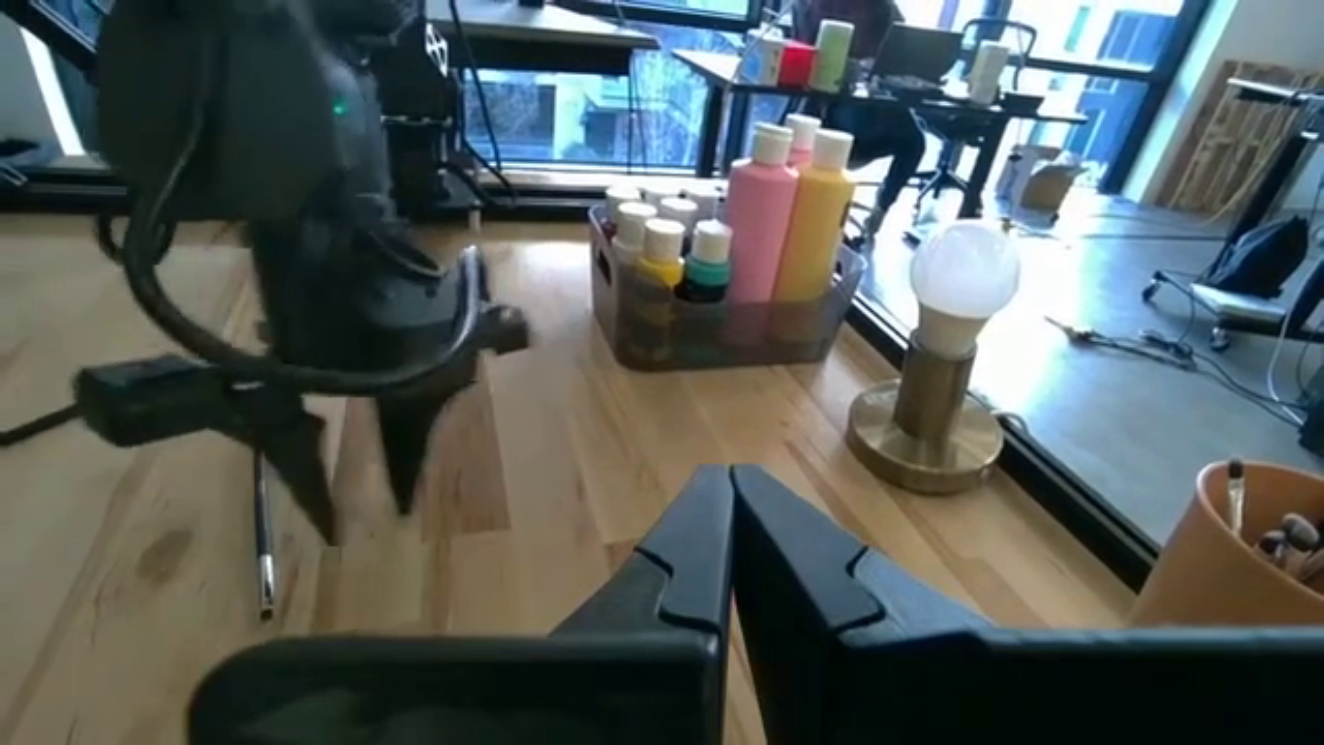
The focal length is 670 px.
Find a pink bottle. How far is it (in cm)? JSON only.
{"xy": [760, 189], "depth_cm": 47.1}
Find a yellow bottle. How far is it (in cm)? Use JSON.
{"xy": [824, 189], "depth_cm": 48.0}
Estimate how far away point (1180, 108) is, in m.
4.136
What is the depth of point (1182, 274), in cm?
352.1
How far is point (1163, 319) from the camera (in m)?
2.978
